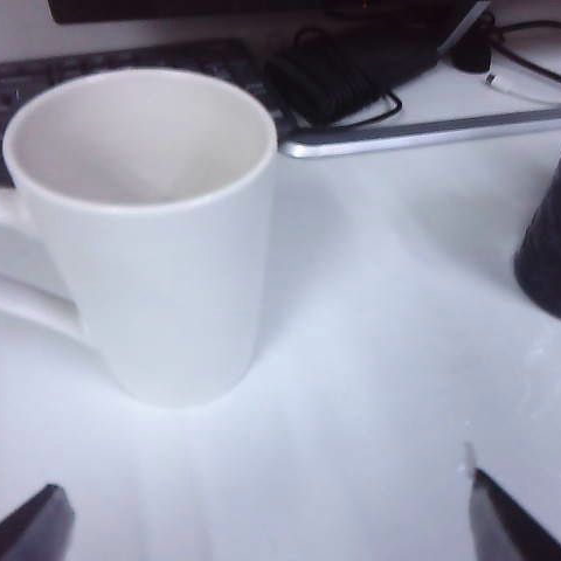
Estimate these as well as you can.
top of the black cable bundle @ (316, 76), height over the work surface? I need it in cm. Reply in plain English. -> The top of the black cable bundle @ (316, 76) is 4.2 cm above the work surface.
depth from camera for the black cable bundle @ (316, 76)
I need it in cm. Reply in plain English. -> The depth of the black cable bundle @ (316, 76) is 38.5 cm.
